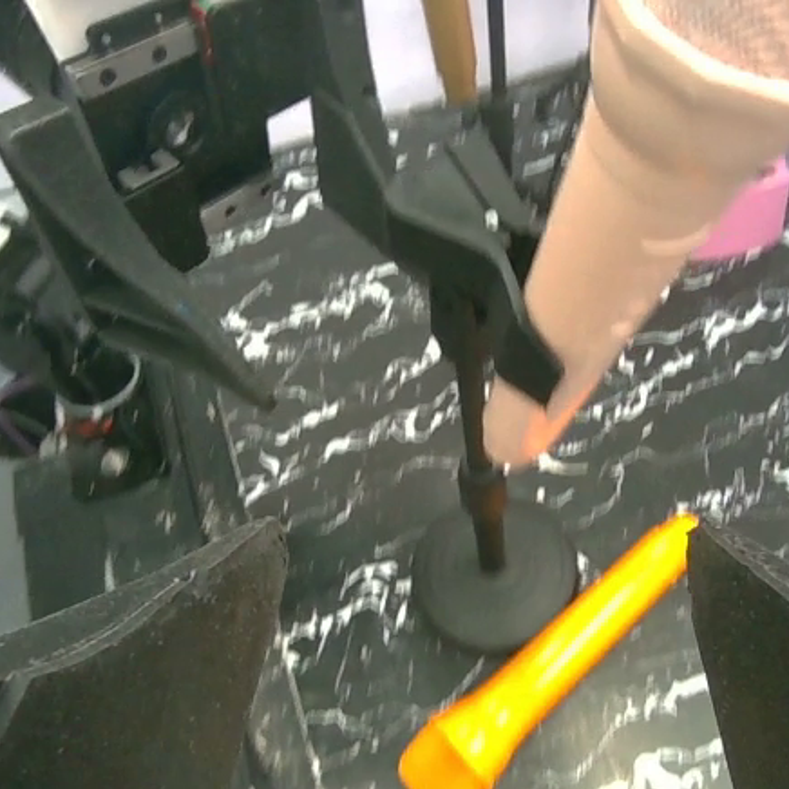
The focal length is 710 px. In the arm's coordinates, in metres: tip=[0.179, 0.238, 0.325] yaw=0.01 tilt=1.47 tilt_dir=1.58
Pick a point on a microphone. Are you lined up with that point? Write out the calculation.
Microphone: at (708, 89)
Going straight down, the gripper lands at: (510, 783)
Offset right in the picture: about 0.036 m
Offset up in the picture: about 0.032 m
Picture right, in the arm's axes = (cos(yaw), sin(yaw)) = (cos(0.01), sin(0.01)) = (1.000, 0.010)
Picture up, in the arm's axes = (-sin(yaw), cos(yaw)) = (-0.010, 1.000)
Move = offset right * picture right + offset up * picture up = 0.036 * (1.000, 0.010) + 0.032 * (-0.010, 1.000) = (0.036, 0.032) m
Target = tip + move = (0.179, 0.238) + (0.036, 0.032) = (0.215, 0.270) m
Distance to move = sqrt(0.036^2 + 0.032^2) = 0.048 m
Lined up (within 0.02 m)? 0.048 >= 0.02, so no
